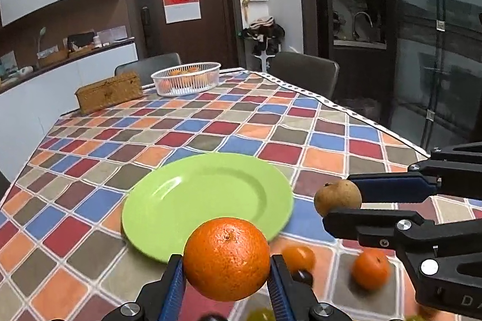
Would nudging the camera rightward bring the small brown fruit near [342, 193] closer to the middle of the view? Answer: yes
If the large orange near [225, 258] were packed so it is in the same image column as the small brown fruit near [342, 193], would that mean pushing it left? Answer: no
